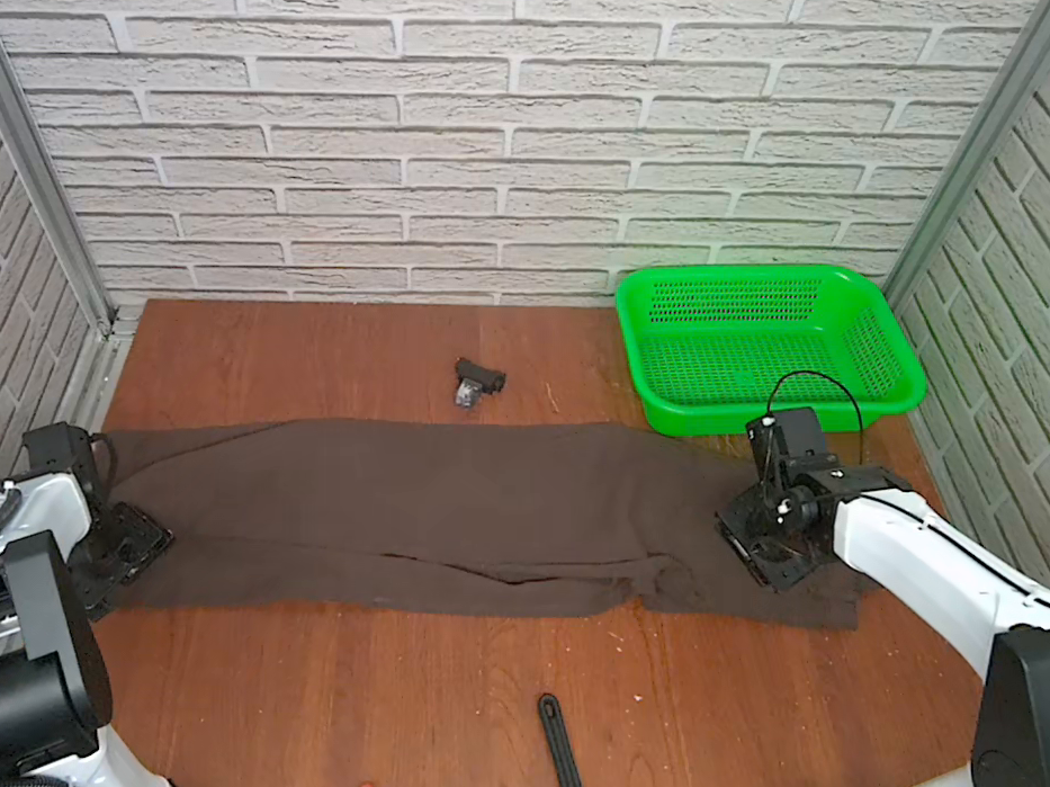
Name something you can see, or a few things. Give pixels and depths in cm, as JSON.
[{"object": "small black clamp part", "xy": [472, 381], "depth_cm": 113.8}]
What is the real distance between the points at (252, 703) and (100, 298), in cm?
67.5
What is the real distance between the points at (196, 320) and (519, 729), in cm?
75.8
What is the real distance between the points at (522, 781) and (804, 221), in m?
0.843
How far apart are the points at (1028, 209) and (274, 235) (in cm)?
96.9
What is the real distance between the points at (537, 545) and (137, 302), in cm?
73.1
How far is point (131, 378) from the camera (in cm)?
116.6
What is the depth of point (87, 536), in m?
0.677
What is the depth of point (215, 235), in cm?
117.3
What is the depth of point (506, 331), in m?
1.242
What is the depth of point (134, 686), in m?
0.883
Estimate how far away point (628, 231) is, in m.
1.179
